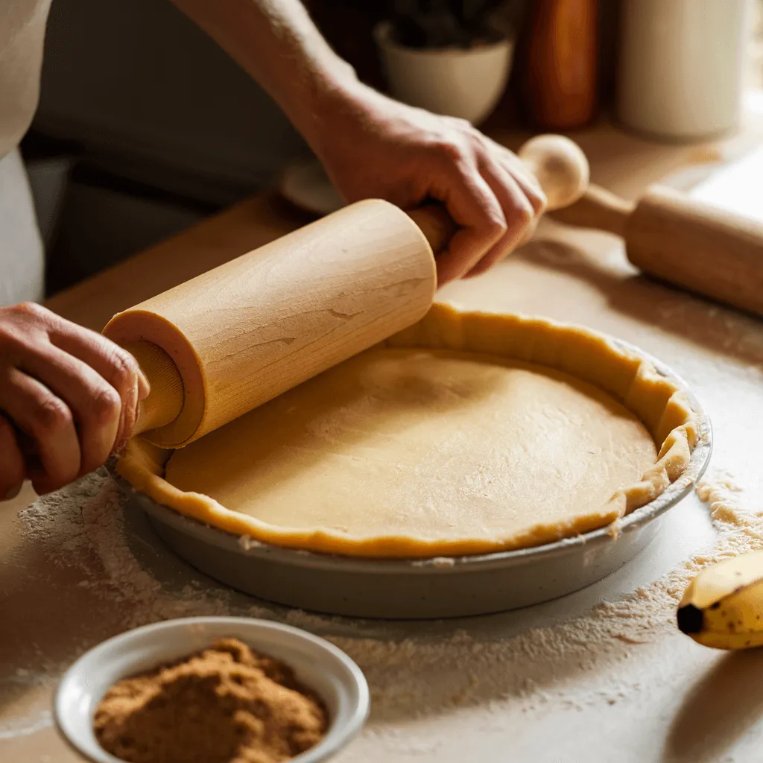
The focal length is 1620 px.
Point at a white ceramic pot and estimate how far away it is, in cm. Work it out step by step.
Position in the image: (445, 74)
Edge pixels: (381, 62), (505, 86)
Size in pixels = sqrt((505 - 381)**2 + (86 - 62)**2) = 126 px
Actual size ~ 9.1 cm
Distance = focal length * actual size / size in pixels = 1620 * 9.1 / 126 = 117.0 cm
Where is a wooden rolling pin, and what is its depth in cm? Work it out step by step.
Position in the image: (298, 307)
Edge pixels: (138, 421), (580, 154)
Size in pixels = sqrt((580 - 138)**2 + (421 - 154)**2) = 516 px
Actual size ~ 24.8 cm
Distance = focal length * actual size / size in pixels = 1620 * 24.8 / 516 = 77.9 cm
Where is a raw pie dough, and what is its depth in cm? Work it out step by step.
Position in the image: (439, 442)
Edge pixels: (123, 475), (691, 410)
Size in pixels = sqrt((691 - 123)**2 + (475 - 410)**2) = 572 px
Actual size ~ 27.3 cm
Distance = focal length * actual size / size in pixels = 1620 * 27.3 / 572 = 77.3 cm
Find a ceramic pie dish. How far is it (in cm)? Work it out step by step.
Position in the image: (461, 568)
Edge pixels: (200, 568), (703, 468)
Size in pixels = sqrt((703 - 200)**2 + (568 - 468)**2) = 513 px
Actual size ~ 22.1 cm
Distance = focal length * actual size / size in pixels = 1620 * 22.1 / 513 = 69.8 cm
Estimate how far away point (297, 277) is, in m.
0.780
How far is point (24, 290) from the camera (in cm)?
96.7
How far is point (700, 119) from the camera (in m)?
1.231
